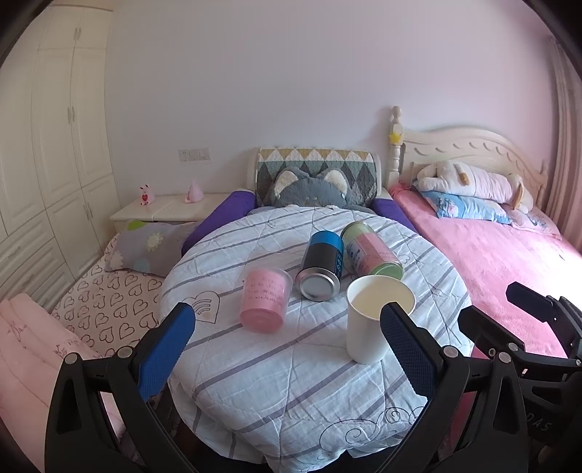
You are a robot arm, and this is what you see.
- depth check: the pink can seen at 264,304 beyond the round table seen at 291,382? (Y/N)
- Y.
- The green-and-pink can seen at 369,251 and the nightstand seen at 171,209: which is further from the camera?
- The nightstand.
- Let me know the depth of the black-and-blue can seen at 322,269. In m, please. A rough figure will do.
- About 0.29 meters.
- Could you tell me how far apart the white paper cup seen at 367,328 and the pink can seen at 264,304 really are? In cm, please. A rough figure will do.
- About 12 centimeters.
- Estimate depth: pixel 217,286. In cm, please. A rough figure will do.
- About 34 centimeters.
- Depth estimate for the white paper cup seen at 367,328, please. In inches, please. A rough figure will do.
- About 7 inches.
